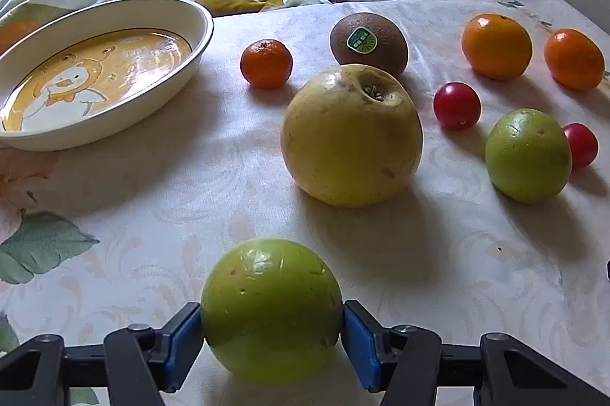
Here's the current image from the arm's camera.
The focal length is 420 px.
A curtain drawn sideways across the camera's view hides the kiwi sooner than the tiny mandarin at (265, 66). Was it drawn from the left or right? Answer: Right
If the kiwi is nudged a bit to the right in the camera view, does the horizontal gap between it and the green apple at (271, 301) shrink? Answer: No
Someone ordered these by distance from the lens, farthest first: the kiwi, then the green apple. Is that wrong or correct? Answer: Correct
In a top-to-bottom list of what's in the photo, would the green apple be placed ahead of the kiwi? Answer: No
